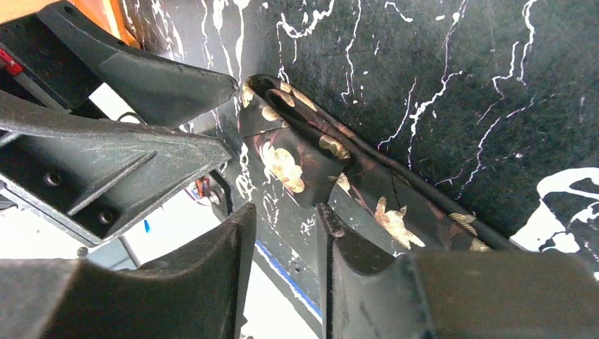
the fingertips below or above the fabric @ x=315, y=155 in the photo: below
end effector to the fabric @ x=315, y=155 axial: 1.7 cm
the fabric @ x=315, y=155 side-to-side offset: right: 1.5 cm
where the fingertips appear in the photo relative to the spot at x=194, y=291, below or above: above
